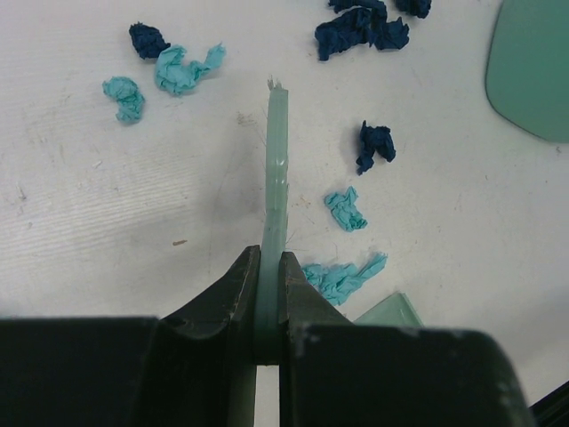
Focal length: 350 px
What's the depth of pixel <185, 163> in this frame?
Approx. 31.3 centimetres.
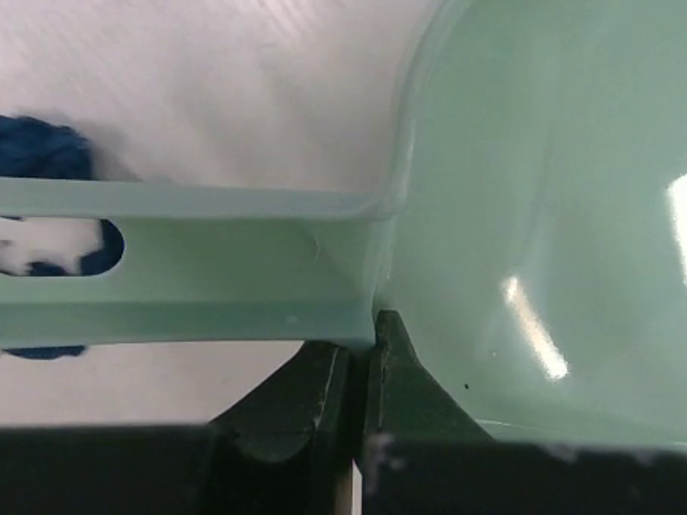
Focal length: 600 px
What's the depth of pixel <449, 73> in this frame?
Approx. 15.3 centimetres.
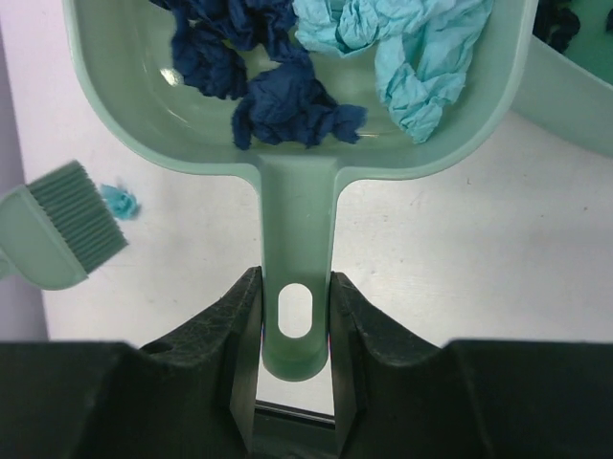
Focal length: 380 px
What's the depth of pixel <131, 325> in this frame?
Approx. 65.1 centimetres.
